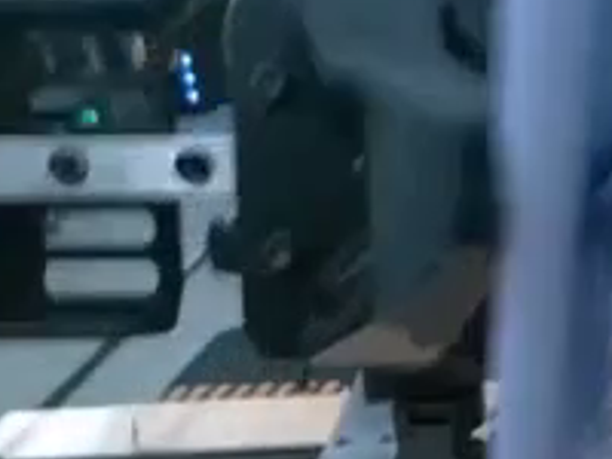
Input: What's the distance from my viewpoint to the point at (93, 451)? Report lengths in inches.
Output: 28.8 in
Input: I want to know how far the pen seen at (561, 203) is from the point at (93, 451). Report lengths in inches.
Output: 27.2 in
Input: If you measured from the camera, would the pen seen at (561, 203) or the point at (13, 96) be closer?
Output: the pen seen at (561, 203)
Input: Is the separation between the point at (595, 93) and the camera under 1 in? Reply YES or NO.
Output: NO
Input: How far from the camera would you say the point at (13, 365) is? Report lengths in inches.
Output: 135.7 in
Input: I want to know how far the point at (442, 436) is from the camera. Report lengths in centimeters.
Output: 56.1 cm
